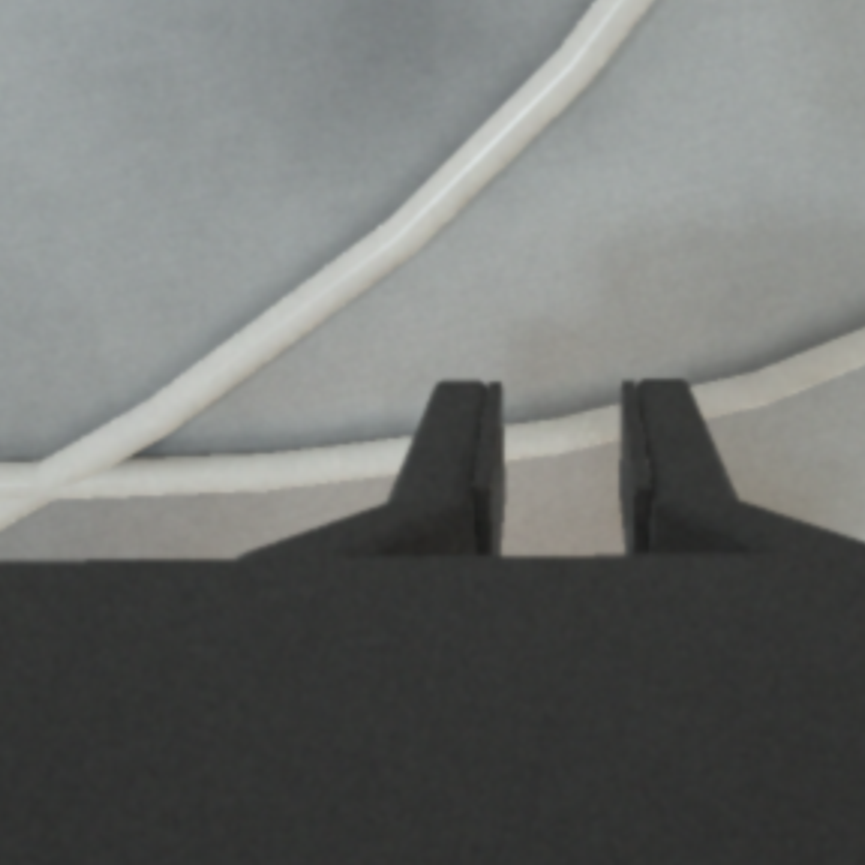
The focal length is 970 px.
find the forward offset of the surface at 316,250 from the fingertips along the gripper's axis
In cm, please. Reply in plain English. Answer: Depth-wise, along the approach, the surface at 316,250 lies in front of the fingers by 4.6 cm.
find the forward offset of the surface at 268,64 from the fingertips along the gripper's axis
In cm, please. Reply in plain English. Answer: Depth-wise, along the approach, the surface at 268,64 lies in front of the fingers by 4.0 cm.
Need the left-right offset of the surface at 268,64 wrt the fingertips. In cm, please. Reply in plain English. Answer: The lateral move that lines the hand up with the surface at 268,64 is 4.1 cm left.
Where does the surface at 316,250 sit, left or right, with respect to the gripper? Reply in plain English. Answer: Compared with the jaws, the surface at 316,250 is off to the left.
